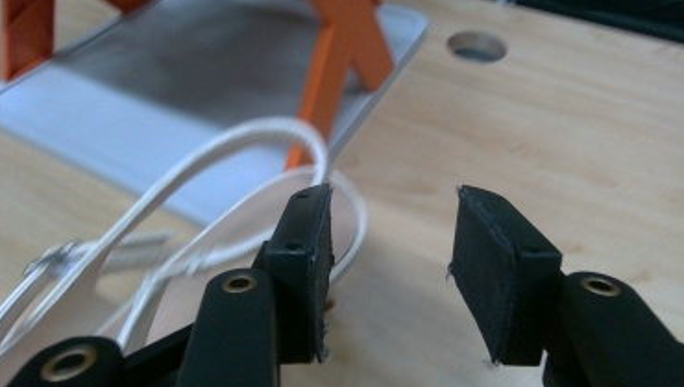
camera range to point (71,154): 25 cm.
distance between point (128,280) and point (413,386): 15 cm.
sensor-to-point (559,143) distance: 26 cm.
